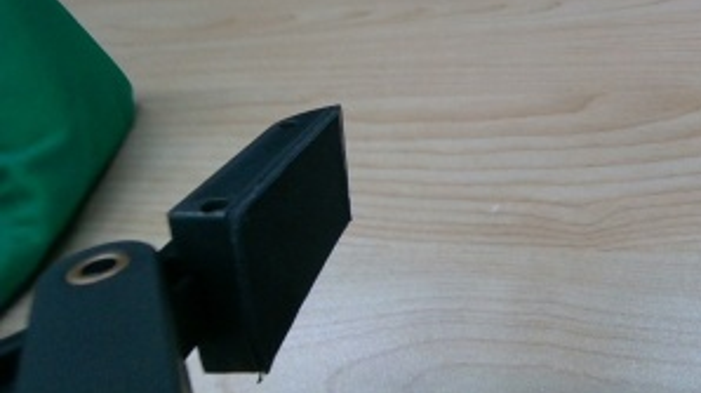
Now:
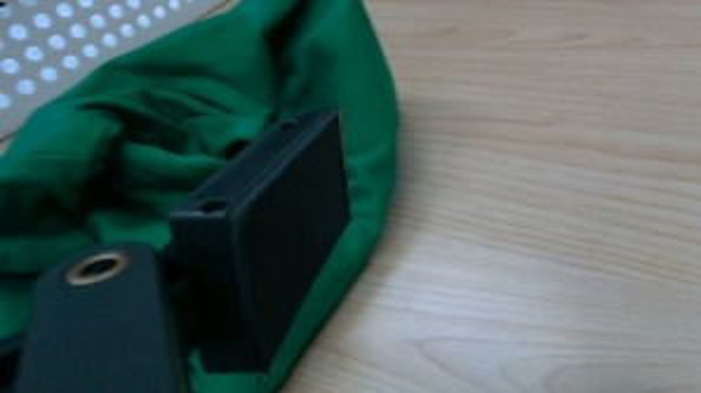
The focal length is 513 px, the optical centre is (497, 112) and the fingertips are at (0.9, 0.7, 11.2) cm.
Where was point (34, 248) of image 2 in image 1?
out of view
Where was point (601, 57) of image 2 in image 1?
[381, 31]
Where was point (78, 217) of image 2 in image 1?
out of view
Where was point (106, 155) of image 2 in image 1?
out of view
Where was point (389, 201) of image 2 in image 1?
[82, 204]
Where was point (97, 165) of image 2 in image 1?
out of view
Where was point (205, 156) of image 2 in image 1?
out of view
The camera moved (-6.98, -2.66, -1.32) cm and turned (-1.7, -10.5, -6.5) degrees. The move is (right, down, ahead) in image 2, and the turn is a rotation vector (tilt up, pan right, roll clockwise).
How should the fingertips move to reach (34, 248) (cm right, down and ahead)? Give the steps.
Match in image 1: out of view, so can't triangulate
Depth by eye ≈ 15.4 cm
Right of the camera ≈ -14.1 cm
Down from the camera ≈ 4.1 cm
From the fingertips = (right, down, depth) − fingertips = (-14.1, 4.1, 15.4) − (0.9, 0.7, 11.2) = (-15.0, 3.4, 4.2) cm
Between the fingers? no
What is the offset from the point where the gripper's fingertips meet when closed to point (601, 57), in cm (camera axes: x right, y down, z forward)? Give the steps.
Match in image 1: (381, 31)
Lens distortion: small
With the camera's turn undone = (381, 31) rotated by (1.7, 10.5, 6.5) degrees = (487, 10)
Parallax in x = 487 − 601 = -114 px
Pixels from centre = 487 − 497 = -10 px
Depth = (focal length × move right − pixels from centre × move ahead) ÷ parallax = (513 × (-6.98) − (-10) × (-1.32)) ÷ (-114) = (-3580.74 − 13.2) ÷ (-114) = -3593.94 ÷ (-114) = 31.5 cm
Right of the camera = (x − centre x) × depth ÷ focal length = (601 − 497) × 31.5 ÷ 513 = 6.4 cm
Down from the camera = (y − centre y) × depth ÷ focal length = (57 − 112) × 31.5 ÷ 513 = -3.4 cm
From the fingertips = (right, down, depth) − fingertips = (6.4, -3.4, 31.5) − (0.9, 0.7, 11.2) = (5.5, -4.1, 20.3) cm
Between the fingers? no
